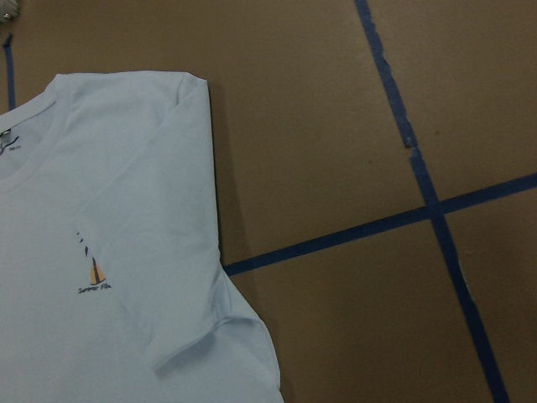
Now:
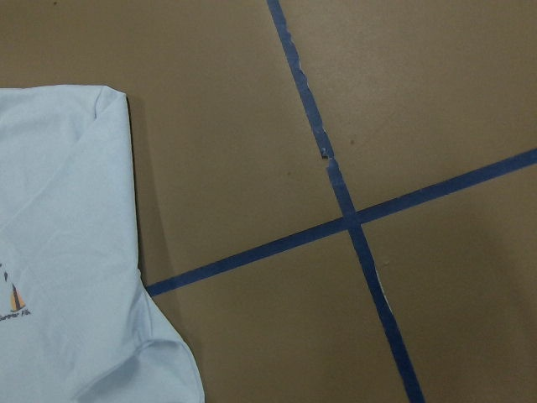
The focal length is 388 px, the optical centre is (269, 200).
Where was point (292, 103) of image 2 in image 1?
[374, 93]
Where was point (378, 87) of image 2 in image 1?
[465, 79]
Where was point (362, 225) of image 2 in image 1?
[445, 215]
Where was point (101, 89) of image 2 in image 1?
[183, 76]
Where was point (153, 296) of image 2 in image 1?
[231, 276]
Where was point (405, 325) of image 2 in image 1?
[489, 315]
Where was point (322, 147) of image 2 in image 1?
[406, 136]
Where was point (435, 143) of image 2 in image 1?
[524, 135]
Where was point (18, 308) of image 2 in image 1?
[97, 282]
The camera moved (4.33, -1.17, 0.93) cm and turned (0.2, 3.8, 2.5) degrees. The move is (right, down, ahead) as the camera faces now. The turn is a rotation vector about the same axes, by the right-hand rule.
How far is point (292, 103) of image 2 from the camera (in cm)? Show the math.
Match in image 1: (374, 93)
Lens distortion: small
With the camera's turn undone = (374, 93) rotated by (-0.2, -3.8, -2.5) degrees = (342, 92)
Shift in x = 342 - 292 = 50 px
Pixels from centre = 342 - 269 = 73 px
Depth = (focal length * move right - pixels from centre * move ahead) / shift = (388 * 4.33 - 73 * 0.93) / 50 = (1680.04 - 67.89) / 50 = 1612.15 / 50 = 32.2 cm
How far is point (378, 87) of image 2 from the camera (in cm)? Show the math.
Match in image 1: (465, 79)
Lens distortion: small
With the camera's turn undone = (465, 79) rotated by (-0.2, -3.8, -2.5) degrees = (428, 76)
Shift in x = 428 - 378 = 50 px
Pixels from centre = 428 - 269 = 159 px
Depth = (focal length * move right - pixels from centre * move ahead) / shift = (388 * 4.33 - 159 * 0.93) / 50 = (1680.04 - 147.87) / 50 = 1532.17 / 50 = 30.6 cm
